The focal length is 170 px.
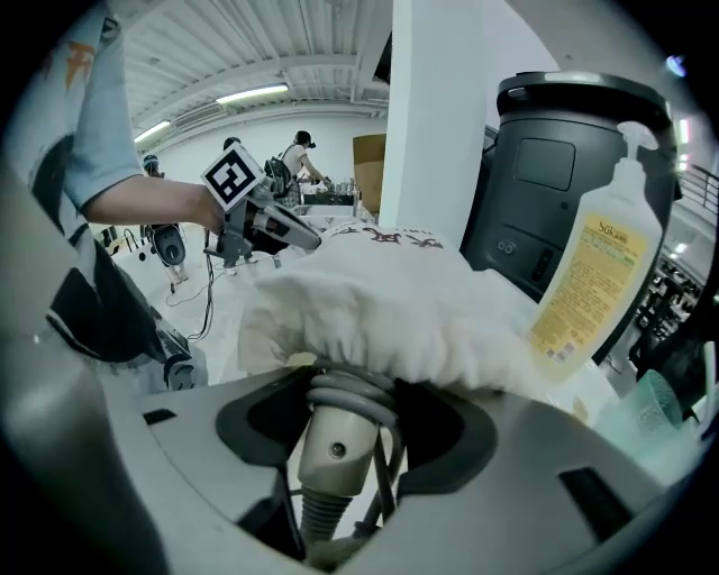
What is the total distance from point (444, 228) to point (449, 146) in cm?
23.5

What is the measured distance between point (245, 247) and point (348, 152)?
3829mm

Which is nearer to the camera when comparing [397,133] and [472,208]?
[397,133]

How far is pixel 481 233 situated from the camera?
0.470m

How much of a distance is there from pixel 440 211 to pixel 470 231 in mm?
168

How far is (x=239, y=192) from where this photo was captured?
0.167 meters

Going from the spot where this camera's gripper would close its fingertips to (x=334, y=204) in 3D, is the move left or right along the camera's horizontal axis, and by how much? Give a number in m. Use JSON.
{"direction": "left", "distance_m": 0.221}

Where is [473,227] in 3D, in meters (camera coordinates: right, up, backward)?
(0.390, 0.197, -0.501)

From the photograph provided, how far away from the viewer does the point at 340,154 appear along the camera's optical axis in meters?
2.969

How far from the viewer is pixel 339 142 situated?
283.9cm

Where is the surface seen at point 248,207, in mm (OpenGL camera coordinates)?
(-149, 105, -193)

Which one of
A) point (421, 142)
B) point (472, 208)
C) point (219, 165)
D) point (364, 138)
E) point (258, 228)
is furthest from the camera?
point (364, 138)

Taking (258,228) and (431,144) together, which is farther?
(431,144)

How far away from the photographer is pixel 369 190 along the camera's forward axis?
4.716ft

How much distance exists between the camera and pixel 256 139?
2603 mm

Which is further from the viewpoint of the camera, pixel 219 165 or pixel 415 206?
pixel 415 206

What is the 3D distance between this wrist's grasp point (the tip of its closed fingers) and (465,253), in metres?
0.607

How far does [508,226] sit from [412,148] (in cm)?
33.7

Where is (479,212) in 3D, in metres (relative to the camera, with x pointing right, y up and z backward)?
(0.395, 0.239, -0.469)

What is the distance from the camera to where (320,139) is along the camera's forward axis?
278.8 cm

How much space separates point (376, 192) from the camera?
4.651 feet

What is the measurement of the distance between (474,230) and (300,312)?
620mm

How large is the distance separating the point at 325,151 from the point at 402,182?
3.632 meters

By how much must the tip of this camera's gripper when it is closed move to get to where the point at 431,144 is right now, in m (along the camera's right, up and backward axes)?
(0.192, 0.414, -0.235)

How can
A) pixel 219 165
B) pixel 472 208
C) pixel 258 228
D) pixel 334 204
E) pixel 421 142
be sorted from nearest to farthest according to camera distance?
pixel 219 165 → pixel 258 228 → pixel 421 142 → pixel 472 208 → pixel 334 204

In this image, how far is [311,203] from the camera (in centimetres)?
141.4
